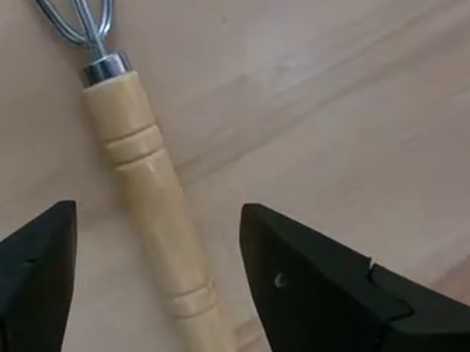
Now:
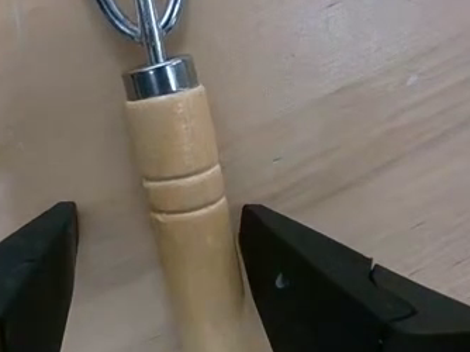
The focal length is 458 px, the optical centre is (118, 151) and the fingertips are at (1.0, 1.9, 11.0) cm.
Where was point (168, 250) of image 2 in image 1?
[130, 196]
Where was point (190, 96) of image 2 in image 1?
[128, 78]
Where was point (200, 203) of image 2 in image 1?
[146, 152]
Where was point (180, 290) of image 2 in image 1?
[143, 226]
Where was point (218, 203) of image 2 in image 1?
[159, 151]
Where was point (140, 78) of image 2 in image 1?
[90, 70]
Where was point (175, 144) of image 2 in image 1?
[122, 113]
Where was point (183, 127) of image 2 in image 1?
[127, 100]
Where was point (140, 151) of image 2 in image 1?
[97, 123]
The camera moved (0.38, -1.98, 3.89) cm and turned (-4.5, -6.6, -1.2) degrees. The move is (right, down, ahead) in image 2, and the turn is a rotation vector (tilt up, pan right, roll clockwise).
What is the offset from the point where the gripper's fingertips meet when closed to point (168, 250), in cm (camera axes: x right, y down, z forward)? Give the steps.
Match in image 1: (130, 196)
Lens distortion: small
With the camera's turn undone = (130, 196) rotated by (4.5, 6.6, 1.2) degrees = (182, 161)
Shift in y = 161 - 250 = -89 px
Pixels from centre = 161 - 151 = 10 px
Depth = (focal length × move down - pixels from centre × move ahead) / shift = (458 × (-1.98) - 10 × 3.89) / (-89) = (-906.84 - 38.9) / (-89) = -945.74 / (-89) = 10.6 cm
Right of the camera = (x - centre x) × depth / focal length = (168 - 118) × 10.6 / 458 = 1.2 cm
Down from the camera = (y - centre y) × depth / focal length = (250 - 151) × 10.6 / 458 = 2.3 cm
From the fingertips = (right, down, depth) - fingertips = (1.2, 2.3, 10.6) - (1.0, 1.9, 11.0) = (0.2, 0.4, -0.4) cm
Is that point where the fingertips would close? yes
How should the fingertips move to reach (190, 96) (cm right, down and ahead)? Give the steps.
Match in image 1: (128, 78)
Lens distortion: small
With the camera's turn undone = (128, 78) rotated by (4.5, 6.6, 1.2) degrees = (184, 40)
Shift in y = 40 - 96 = -56 px
Pixels from centre = 40 - 151 = -111 px
Depth = (focal length × move down - pixels from centre × move ahead) / shift = (458 × (-1.98) - (-111) × 3.89) / (-56) = (-906.84 - (-431.79)) / (-56) = -475.05 / (-56) = 8.5 cm
Right of the camera = (x - centre x) × depth / focal length = (190 - 118) × 8.5 / 458 = 1.3 cm
Down from the camera = (y - centre y) × depth / focal length = (96 - 151) × 8.5 / 458 = -1.0 cm
From the fingertips = (right, down, depth) - fingertips = (1.3, -1.0, 8.5) - (1.0, 1.9, 11.0) = (0.3, -2.9, -2.5) cm
Is that point where the fingertips would close? no
